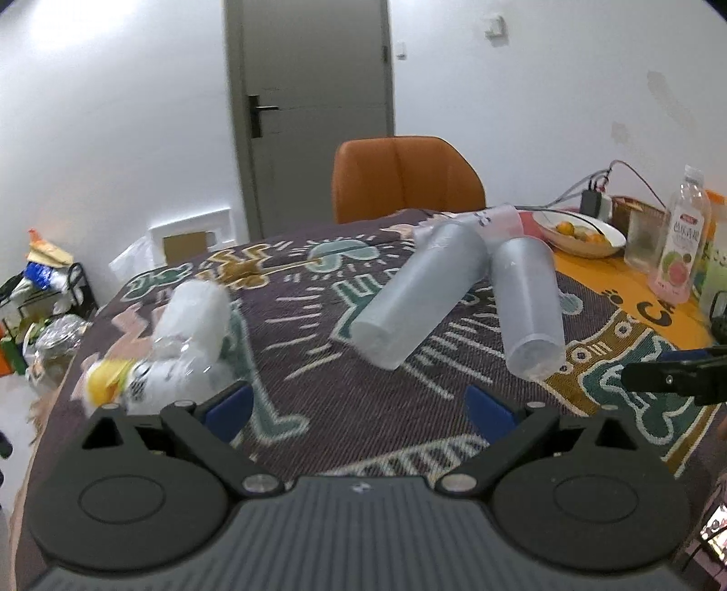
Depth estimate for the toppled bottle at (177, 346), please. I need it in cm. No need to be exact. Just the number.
24

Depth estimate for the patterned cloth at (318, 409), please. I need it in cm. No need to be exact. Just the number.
26

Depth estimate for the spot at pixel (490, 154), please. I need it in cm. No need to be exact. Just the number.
113

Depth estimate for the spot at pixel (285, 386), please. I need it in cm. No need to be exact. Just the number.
29

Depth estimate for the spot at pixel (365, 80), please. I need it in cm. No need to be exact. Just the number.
152

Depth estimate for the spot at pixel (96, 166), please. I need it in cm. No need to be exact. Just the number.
118

